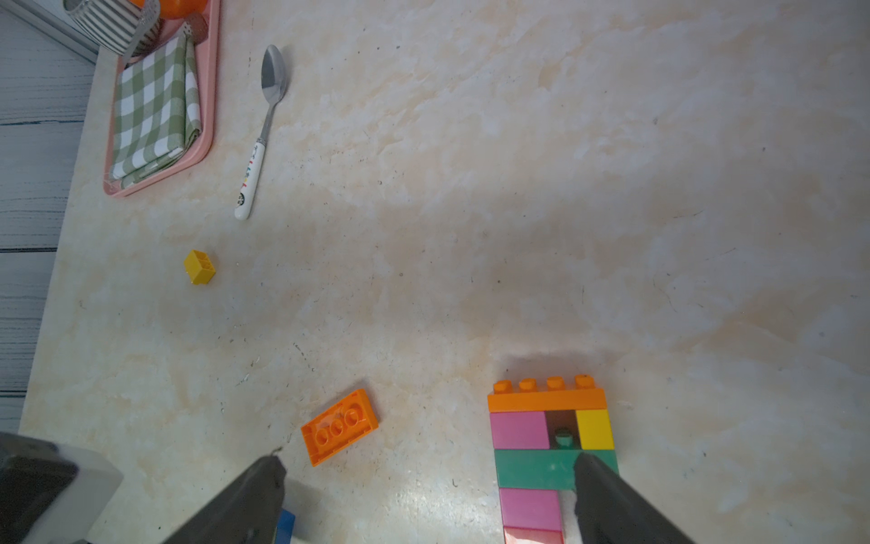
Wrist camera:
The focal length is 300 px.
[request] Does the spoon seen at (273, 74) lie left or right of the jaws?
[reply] Hmm, left.
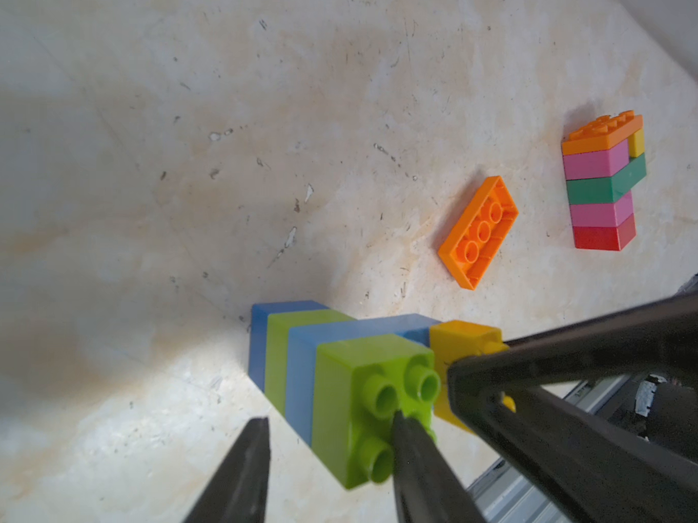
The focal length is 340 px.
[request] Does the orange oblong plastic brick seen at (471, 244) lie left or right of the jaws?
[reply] Hmm, right.
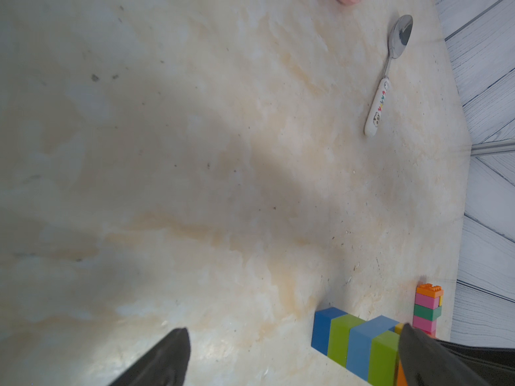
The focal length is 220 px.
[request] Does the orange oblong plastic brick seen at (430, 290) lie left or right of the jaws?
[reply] Hmm, right.
